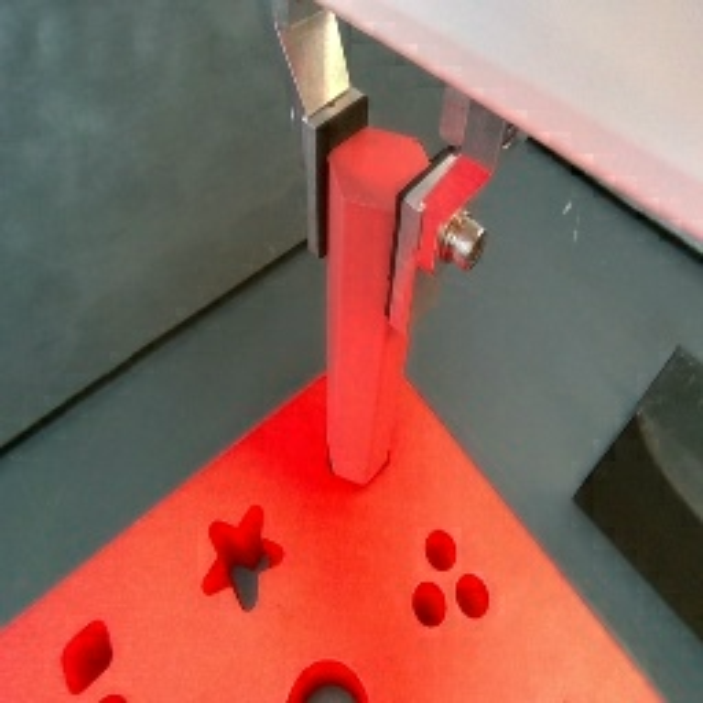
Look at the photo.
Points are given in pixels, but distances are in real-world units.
Q: how far between the point at (432, 605) and the point at (254, 405)
A: 0.156 meters
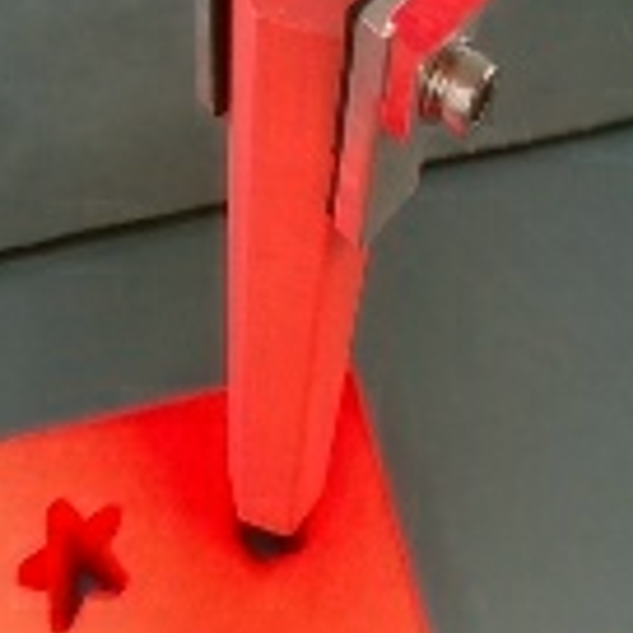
Q: how far between the point at (328, 598) and the point at (2, 276)
A: 0.222 meters
